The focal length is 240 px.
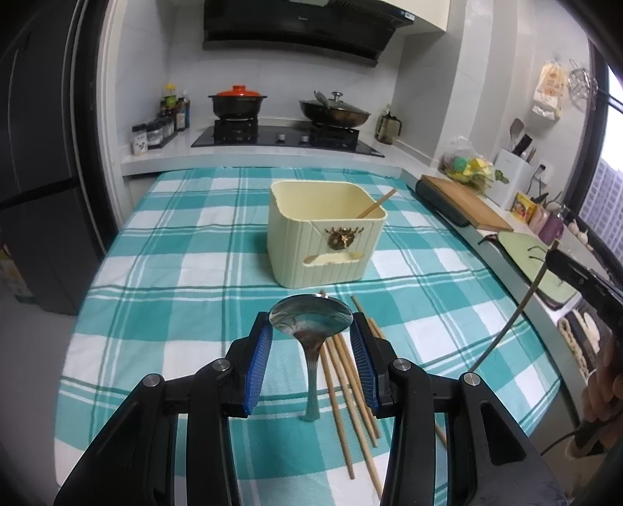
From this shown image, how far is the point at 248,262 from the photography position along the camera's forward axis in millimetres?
397

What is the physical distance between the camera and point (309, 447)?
0.635 ft

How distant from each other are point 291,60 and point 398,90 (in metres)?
0.61

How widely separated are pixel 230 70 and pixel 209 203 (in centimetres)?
89.4

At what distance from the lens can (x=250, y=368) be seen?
0.255 feet

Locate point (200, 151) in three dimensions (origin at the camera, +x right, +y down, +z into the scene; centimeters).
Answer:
(-35.4, -34.7, 67.0)

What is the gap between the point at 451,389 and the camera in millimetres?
65

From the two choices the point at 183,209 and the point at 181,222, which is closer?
the point at 181,222

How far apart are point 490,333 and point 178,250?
59.6 cm

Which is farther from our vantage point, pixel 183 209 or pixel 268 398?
pixel 183 209

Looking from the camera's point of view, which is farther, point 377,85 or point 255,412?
point 377,85

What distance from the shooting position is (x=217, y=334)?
0.28m

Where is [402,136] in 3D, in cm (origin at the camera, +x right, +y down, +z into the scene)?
(49.9, -65.4, 111.3)

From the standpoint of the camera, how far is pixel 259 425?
0.21 m

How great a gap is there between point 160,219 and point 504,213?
45.67 inches

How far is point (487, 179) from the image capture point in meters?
0.75

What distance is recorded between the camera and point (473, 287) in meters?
0.43

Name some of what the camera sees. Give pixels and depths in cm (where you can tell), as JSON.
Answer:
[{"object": "steel spoon", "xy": [310, 317], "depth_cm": 10.4}, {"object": "thin chopstick", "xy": [517, 313]}, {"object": "cream utensil holder", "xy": [325, 234], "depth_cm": 31.1}, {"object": "teal checked cloth", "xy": [175, 241], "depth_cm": 40.7}]
